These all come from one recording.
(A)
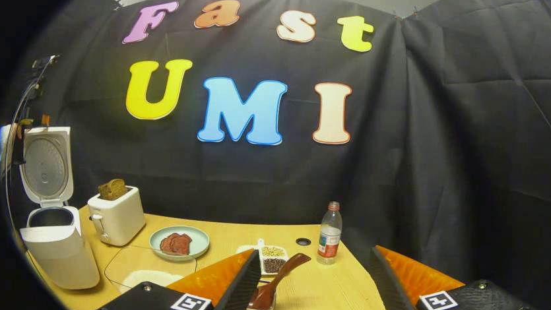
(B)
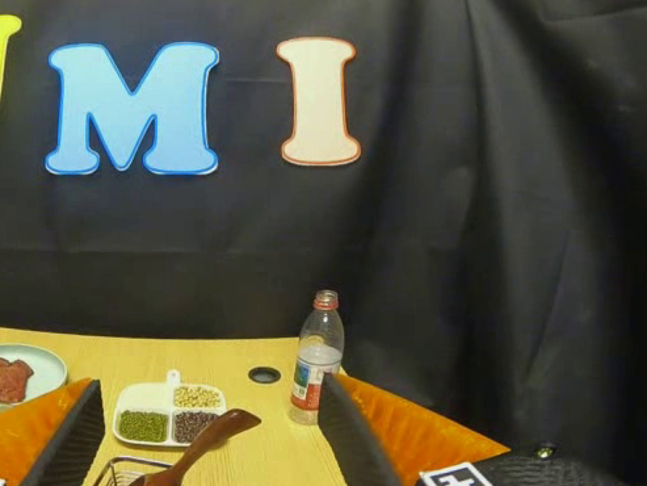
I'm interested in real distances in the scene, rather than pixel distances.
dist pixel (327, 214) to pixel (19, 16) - 83.7 cm
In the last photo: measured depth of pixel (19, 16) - 59.7 cm
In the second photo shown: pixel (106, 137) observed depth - 72.2 cm
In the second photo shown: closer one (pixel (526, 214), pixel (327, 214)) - pixel (526, 214)
